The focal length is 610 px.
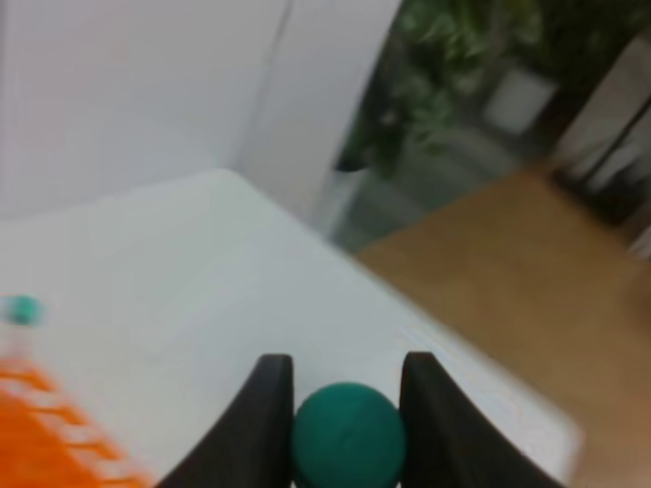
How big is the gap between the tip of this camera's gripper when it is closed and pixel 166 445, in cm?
39.0

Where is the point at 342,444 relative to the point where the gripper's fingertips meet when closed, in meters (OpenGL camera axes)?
(-0.002, -0.003, 0.020)

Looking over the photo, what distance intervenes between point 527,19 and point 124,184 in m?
1.44

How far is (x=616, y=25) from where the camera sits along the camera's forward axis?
8.782 ft

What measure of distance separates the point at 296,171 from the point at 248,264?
33.0 centimetres

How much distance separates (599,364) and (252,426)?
172.3 centimetres

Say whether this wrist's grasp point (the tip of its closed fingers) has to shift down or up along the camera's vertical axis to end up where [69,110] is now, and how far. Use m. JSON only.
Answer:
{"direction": "up", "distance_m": 0.155}

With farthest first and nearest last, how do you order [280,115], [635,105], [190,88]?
[635,105] > [280,115] > [190,88]

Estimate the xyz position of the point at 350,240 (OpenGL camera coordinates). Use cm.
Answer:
(5.4, 2.1, -172.4)

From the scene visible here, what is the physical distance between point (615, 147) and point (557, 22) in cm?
60.7

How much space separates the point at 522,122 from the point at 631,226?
682 millimetres

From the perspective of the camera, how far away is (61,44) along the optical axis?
51.7cm

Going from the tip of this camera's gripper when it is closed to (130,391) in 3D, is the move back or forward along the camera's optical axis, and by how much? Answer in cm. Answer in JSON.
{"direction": "forward", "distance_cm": 37.4}

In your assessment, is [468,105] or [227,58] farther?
[468,105]

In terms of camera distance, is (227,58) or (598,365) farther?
(598,365)

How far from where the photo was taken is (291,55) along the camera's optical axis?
791 millimetres

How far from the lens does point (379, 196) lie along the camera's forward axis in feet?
6.58

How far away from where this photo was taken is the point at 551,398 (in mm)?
1433

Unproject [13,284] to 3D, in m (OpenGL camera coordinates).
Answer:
(-0.273, -0.031, -0.537)

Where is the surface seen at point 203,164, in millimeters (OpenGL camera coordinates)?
(-160, 105, -777)

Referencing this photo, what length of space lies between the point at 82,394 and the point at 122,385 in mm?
31

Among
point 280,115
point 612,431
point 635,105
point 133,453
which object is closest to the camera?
point 133,453

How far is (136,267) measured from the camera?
61.3cm

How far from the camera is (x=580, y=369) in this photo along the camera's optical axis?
1.58m

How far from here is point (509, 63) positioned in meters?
2.75

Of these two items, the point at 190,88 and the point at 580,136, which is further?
the point at 580,136

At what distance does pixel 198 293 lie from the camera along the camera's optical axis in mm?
623
